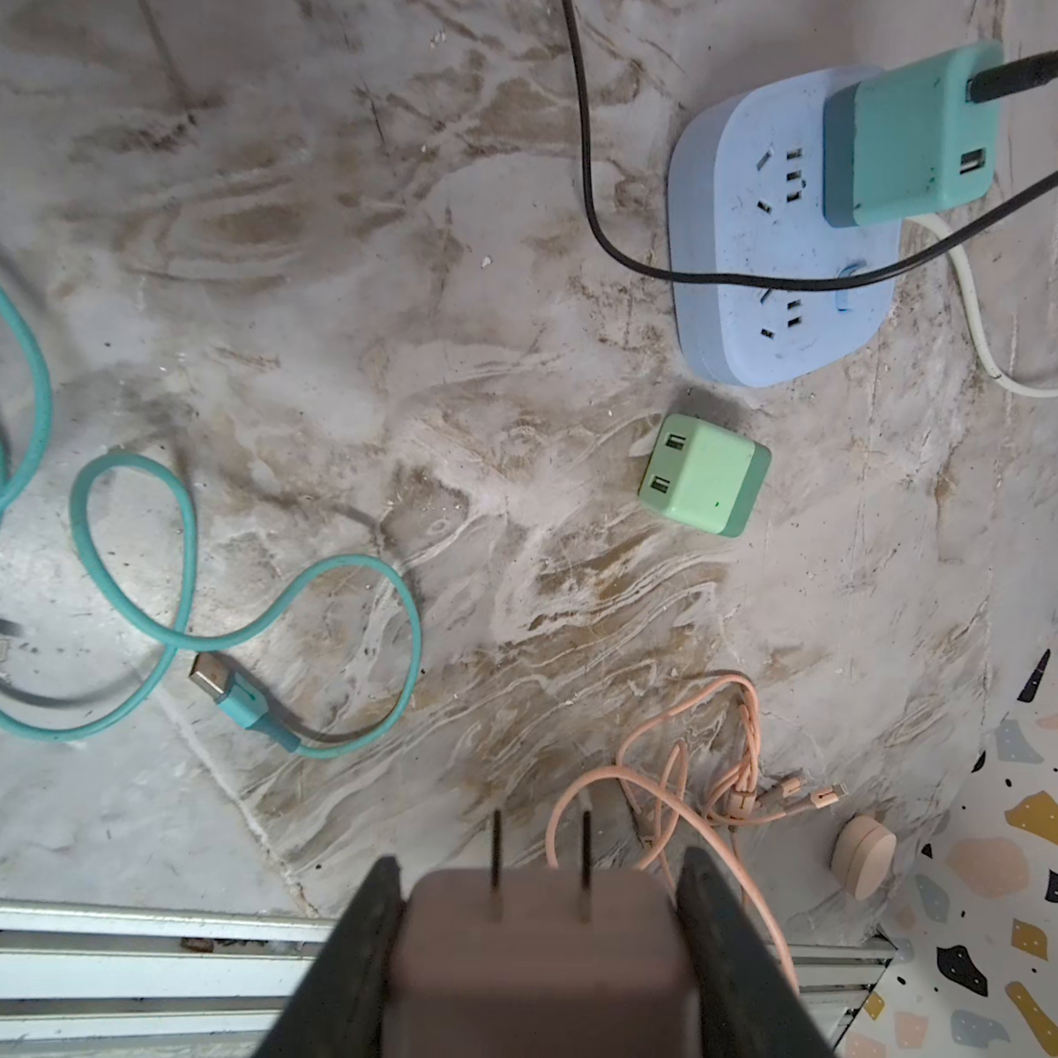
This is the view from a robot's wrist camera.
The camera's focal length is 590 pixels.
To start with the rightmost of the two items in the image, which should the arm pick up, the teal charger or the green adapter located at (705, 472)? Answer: the teal charger
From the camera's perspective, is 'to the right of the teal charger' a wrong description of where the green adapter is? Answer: yes
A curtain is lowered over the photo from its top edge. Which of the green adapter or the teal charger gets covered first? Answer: the teal charger
